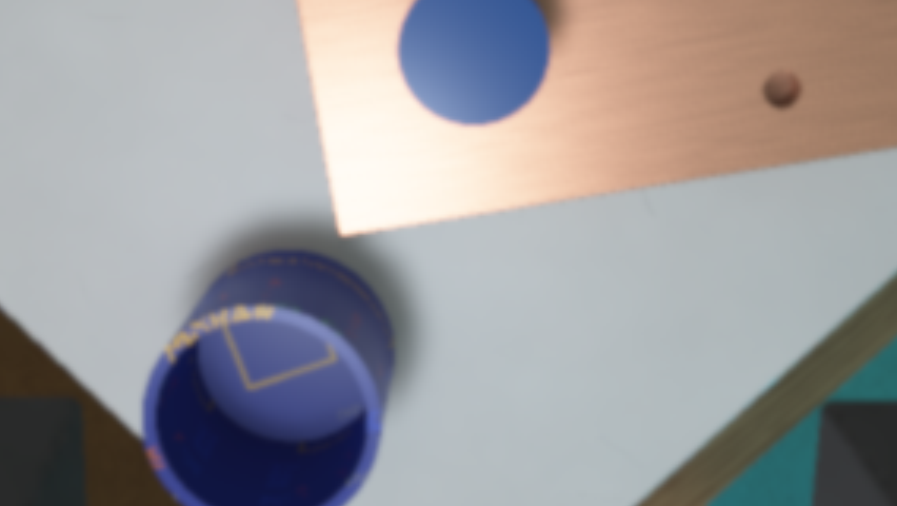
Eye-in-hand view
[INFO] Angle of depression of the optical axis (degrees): 75
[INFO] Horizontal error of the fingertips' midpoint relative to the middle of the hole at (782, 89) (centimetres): 10.4
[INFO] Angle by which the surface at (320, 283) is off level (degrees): 90
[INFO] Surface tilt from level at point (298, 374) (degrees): 0
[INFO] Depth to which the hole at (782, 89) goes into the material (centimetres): 1.6
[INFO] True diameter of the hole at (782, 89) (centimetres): 1.3
